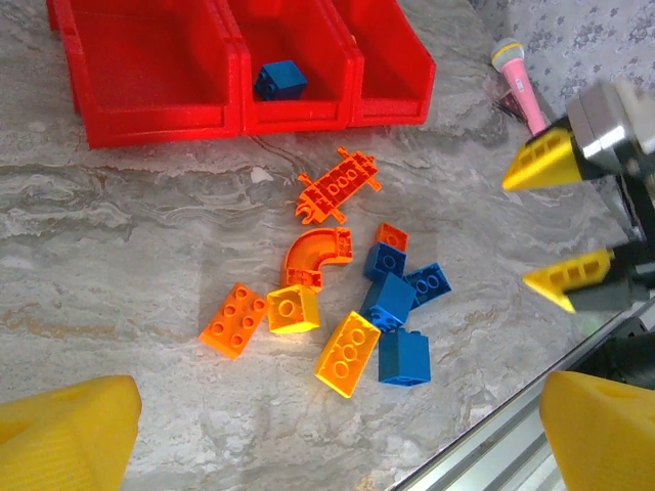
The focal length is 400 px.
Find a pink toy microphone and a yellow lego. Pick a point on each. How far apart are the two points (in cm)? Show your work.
Pink toy microphone: pixel (508, 55), depth: about 66.8 cm
Yellow lego: pixel (344, 357), depth: about 31.9 cm
Difference across the image: about 49.8 cm
Depth difference = 66.8 - 31.9 = 34.9 cm
Distance = sqrt(difference across the image^2 + depth difference^2) = sqrt(49.8^2 + 34.9^2) = 60.8 cm
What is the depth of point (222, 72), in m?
0.337
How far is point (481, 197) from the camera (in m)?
0.522
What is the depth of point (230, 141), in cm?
38.6
